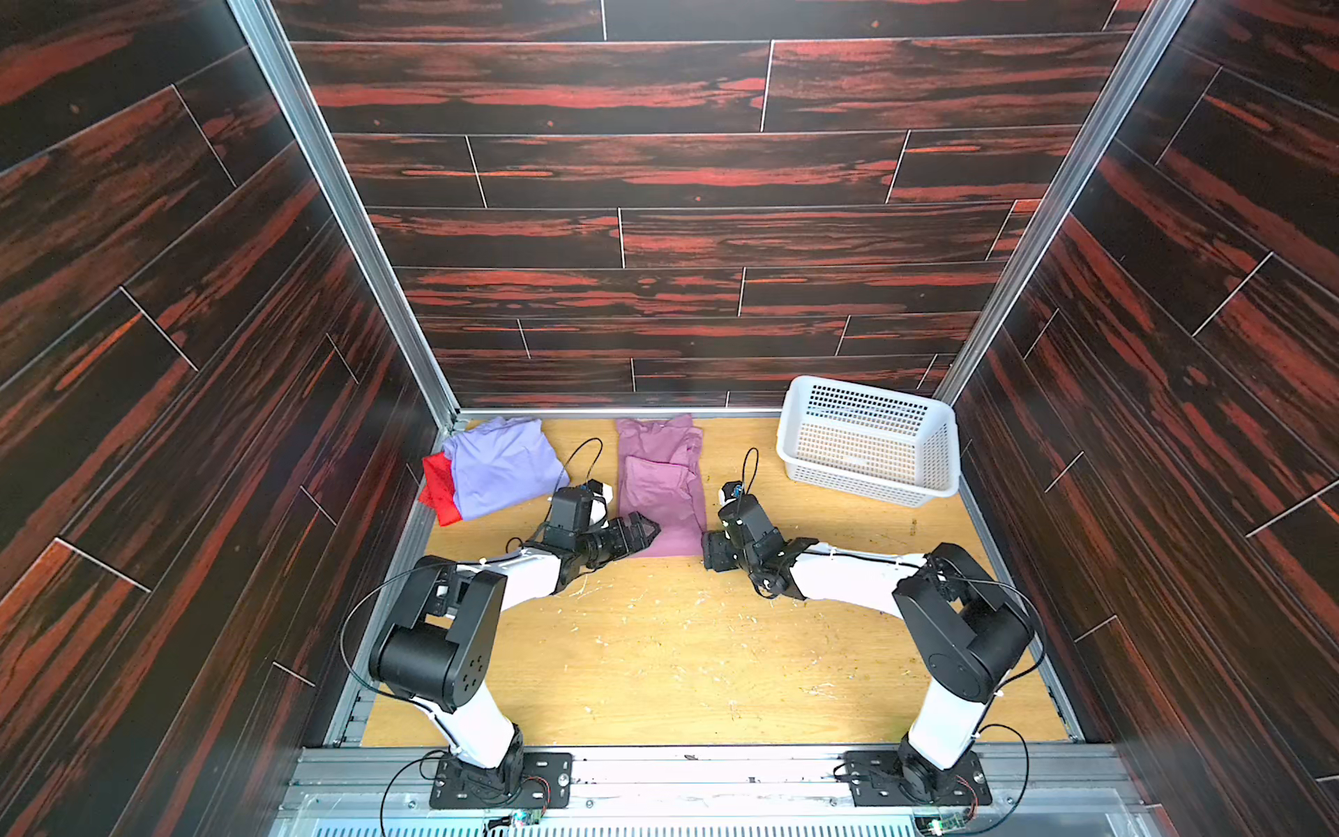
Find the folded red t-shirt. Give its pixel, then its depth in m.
(437, 488), 1.057 m
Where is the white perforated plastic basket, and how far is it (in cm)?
(874, 443), 116.1 cm
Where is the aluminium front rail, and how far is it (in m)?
(621, 791), 0.747 m
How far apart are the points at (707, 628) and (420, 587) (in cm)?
53.5
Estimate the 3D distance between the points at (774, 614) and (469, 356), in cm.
84.1
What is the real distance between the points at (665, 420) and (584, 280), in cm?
38.0
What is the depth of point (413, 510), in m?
1.118
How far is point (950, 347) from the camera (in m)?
1.120
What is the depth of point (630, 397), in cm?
123.2
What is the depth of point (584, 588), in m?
0.955
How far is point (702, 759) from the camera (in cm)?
78.2
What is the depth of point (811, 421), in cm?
120.2
